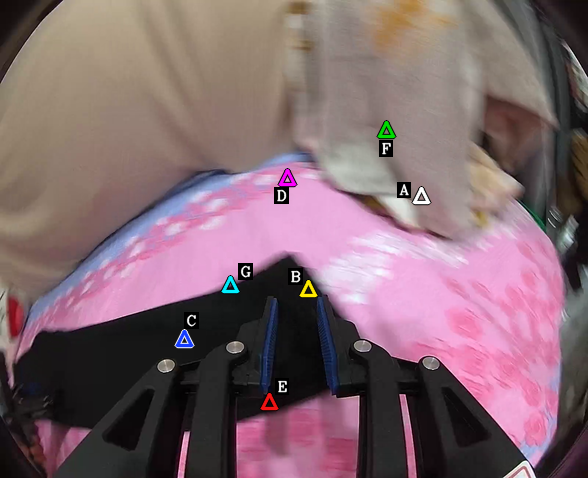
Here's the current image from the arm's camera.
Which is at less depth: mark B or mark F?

Mark B is nearer.

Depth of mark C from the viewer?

Mark C sits about 203 mm away.

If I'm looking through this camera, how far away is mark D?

Roughly 398 mm.

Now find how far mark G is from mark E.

Best guess: 135 mm.

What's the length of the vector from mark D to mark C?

Best guess: 310 mm.

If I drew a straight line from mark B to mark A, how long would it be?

approx 186 mm

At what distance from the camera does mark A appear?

It's 255 mm away.

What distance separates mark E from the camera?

Depth: 146 mm.

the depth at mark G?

It's 244 mm away.

